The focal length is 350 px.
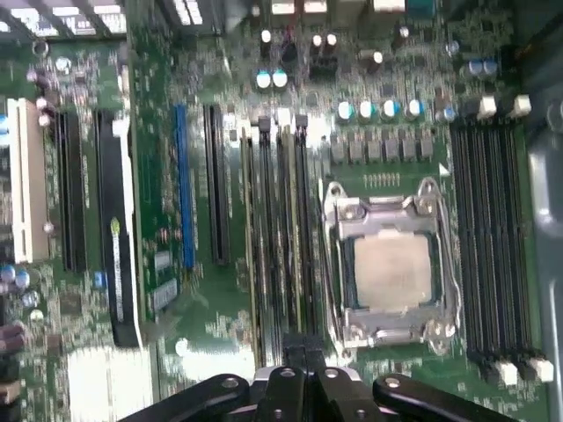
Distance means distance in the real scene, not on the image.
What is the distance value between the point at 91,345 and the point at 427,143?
0.222m

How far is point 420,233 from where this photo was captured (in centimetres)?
20.0

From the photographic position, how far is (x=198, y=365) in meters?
0.197

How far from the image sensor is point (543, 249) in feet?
0.667

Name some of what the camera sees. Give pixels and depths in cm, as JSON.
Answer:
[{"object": "slot bank", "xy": [268, 264], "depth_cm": 19.8}]

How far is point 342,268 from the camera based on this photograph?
7.80 inches

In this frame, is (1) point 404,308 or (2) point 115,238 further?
(1) point 404,308

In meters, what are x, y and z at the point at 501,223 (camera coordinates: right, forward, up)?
(0.131, 0.204, -0.005)

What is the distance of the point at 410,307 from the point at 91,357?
0.178 m

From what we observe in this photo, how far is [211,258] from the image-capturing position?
0.197 meters

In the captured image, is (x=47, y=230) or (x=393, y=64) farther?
(x=393, y=64)

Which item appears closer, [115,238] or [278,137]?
[115,238]

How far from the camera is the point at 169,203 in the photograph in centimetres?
16.5

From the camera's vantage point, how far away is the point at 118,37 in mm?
198

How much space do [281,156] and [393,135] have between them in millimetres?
68

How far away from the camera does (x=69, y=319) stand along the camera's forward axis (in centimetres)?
19.5

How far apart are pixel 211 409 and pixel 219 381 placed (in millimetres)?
11

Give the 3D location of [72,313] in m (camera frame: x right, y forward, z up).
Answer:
(-0.117, 0.195, -0.055)
